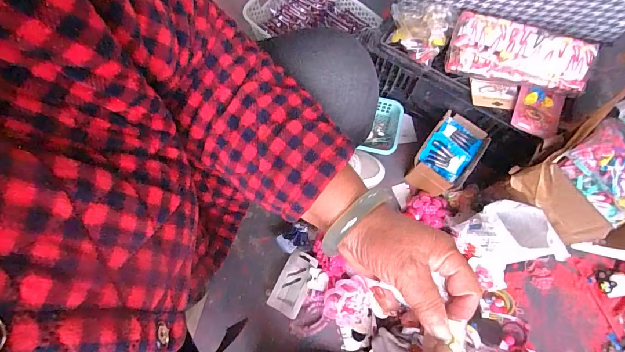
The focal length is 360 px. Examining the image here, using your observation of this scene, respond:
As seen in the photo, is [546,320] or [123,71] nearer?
[123,71]

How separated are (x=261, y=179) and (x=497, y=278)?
644 mm

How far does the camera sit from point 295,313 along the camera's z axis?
71.3 centimetres

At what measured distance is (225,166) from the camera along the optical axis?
0.309 metres

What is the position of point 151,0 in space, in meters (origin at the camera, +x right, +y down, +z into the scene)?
(-0.104, -0.113, 0.233)

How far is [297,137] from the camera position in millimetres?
288

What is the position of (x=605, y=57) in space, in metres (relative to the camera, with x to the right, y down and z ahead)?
(0.716, -0.290, 0.885)

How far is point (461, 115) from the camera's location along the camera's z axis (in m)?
0.732

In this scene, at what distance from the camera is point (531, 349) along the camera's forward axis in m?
0.715

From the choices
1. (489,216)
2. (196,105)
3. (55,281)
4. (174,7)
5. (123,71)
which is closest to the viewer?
(55,281)

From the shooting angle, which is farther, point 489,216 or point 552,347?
point 552,347

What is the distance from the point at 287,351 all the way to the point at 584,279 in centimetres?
63.3

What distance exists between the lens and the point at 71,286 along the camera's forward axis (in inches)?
6.55

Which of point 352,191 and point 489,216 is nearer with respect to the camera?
point 352,191

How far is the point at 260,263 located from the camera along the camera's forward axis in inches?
30.35

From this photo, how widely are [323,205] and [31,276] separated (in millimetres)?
188

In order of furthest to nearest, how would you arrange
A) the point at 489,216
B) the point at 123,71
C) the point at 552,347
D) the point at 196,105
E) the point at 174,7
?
the point at 552,347
the point at 489,216
the point at 196,105
the point at 174,7
the point at 123,71

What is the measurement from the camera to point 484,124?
0.720 meters

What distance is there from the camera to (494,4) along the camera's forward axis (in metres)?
0.641

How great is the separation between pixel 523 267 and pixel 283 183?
700 millimetres

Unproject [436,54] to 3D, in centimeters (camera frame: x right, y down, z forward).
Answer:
(23.3, -22.8, 68.3)

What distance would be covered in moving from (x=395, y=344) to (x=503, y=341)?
0.243m

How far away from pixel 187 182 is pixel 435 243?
0.189 meters
